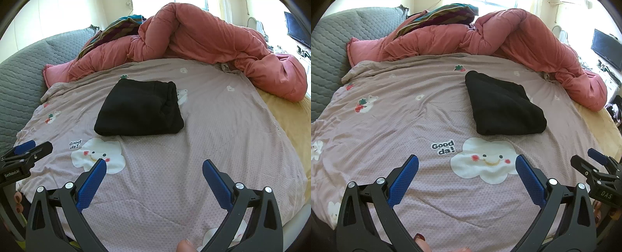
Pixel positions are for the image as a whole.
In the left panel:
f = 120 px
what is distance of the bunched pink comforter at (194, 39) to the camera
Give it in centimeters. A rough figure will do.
43 centimeters
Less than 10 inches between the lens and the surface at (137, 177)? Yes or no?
yes
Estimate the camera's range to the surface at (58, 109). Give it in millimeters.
453 millimeters
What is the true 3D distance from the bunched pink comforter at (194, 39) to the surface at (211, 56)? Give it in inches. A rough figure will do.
5 inches
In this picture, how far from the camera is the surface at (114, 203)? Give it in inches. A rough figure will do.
6 inches
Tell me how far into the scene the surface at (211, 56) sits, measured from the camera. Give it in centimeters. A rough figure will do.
47 centimeters
